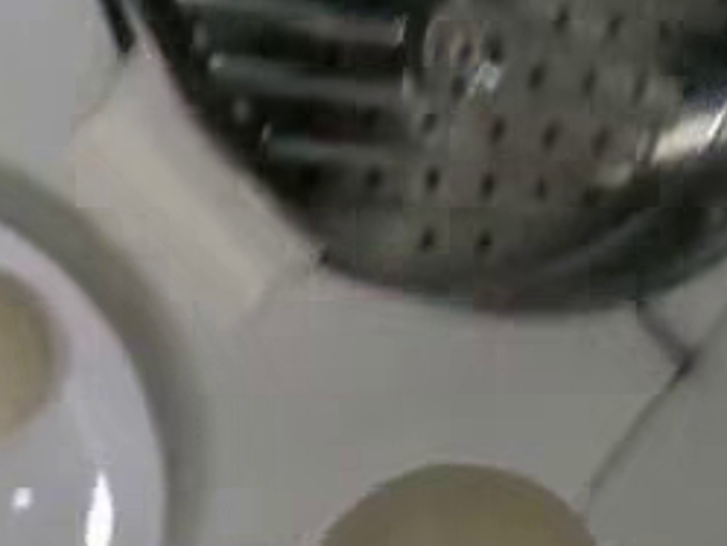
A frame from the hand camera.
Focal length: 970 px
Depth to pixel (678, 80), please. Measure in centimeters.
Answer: 41 cm
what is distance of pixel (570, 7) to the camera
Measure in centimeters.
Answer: 40 cm
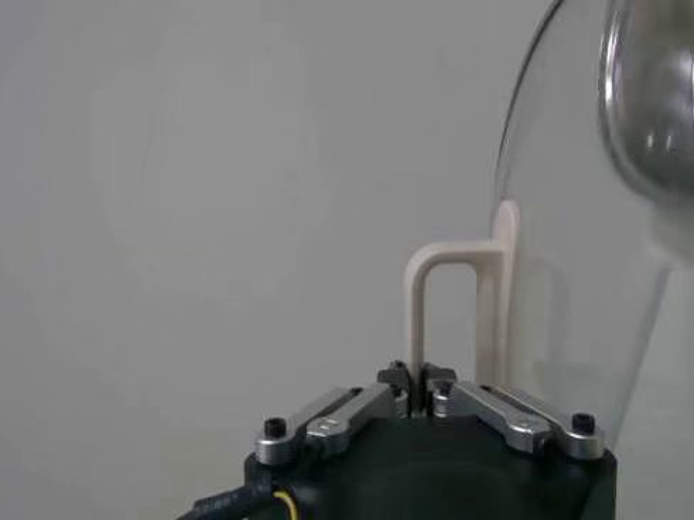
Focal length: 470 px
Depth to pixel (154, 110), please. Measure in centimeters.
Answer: 53 cm
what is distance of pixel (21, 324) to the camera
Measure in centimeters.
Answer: 61 cm
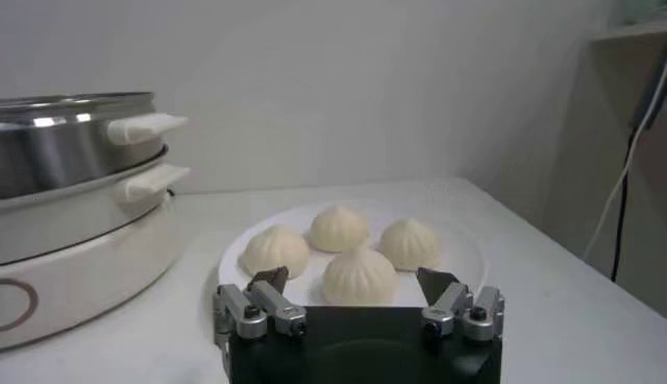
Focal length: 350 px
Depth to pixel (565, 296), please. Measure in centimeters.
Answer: 35 cm
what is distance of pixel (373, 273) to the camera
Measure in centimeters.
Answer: 33 cm
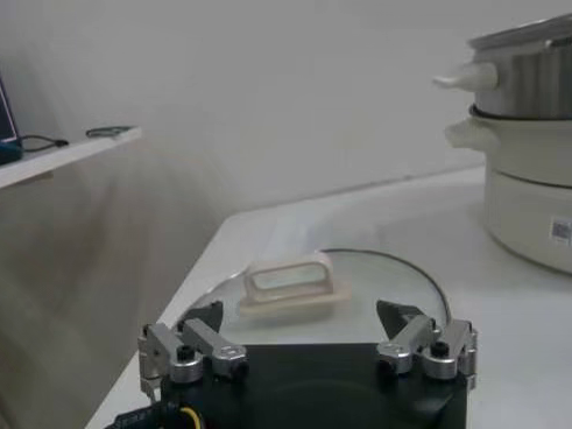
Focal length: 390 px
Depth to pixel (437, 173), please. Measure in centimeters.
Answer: 73 cm
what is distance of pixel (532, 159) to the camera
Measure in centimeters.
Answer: 34 cm
